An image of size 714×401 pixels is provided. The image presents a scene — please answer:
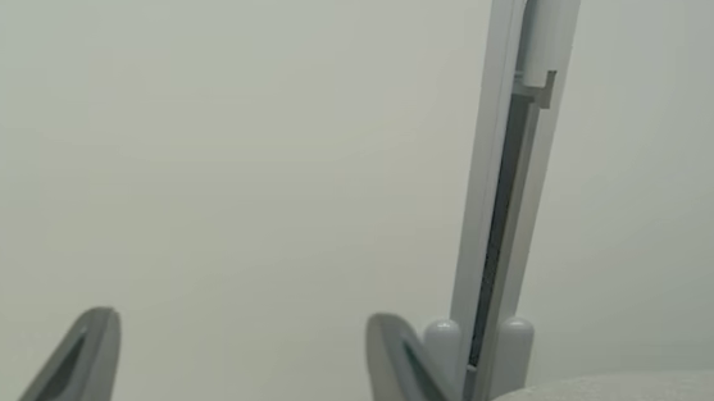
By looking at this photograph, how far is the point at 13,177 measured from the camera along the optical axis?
1.892ft

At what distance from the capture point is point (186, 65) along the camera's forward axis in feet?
1.891

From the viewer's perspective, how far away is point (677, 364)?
767 mm

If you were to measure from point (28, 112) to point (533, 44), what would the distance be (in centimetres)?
47.0

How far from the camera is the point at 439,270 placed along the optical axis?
0.682 metres

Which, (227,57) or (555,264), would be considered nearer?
(227,57)

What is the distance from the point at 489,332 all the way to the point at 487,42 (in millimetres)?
306

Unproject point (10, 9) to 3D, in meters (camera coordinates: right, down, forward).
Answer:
(-0.304, -0.171, 0.536)

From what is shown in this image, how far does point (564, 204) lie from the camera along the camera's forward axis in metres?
0.681

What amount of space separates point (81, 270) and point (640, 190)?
57.6 centimetres

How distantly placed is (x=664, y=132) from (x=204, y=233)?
0.459 meters

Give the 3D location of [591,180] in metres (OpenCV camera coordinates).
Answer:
(0.228, -0.017, 0.676)

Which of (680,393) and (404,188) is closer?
(680,393)

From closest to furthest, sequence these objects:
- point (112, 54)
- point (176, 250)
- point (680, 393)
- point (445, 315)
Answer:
point (680, 393), point (112, 54), point (176, 250), point (445, 315)

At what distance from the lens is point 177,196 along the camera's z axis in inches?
24.01

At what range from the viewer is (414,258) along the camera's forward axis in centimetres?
67.2

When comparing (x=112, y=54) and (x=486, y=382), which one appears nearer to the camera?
(x=112, y=54)

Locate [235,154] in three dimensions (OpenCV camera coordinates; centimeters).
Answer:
(-11.8, -4.5, 60.7)

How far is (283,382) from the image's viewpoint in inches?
27.36

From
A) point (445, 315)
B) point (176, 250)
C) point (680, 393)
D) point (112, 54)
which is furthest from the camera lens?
point (445, 315)

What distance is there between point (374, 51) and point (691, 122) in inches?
12.50

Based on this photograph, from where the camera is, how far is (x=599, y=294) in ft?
2.368

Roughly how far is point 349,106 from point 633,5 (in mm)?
264
